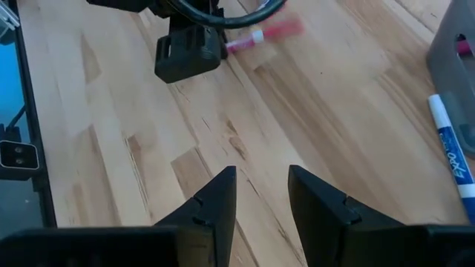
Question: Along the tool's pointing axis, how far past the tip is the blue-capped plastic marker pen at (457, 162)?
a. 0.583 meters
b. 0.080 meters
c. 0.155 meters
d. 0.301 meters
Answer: b

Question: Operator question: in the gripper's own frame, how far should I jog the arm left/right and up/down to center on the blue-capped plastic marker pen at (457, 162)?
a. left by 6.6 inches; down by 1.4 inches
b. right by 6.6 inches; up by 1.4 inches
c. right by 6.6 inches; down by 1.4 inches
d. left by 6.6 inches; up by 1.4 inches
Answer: c

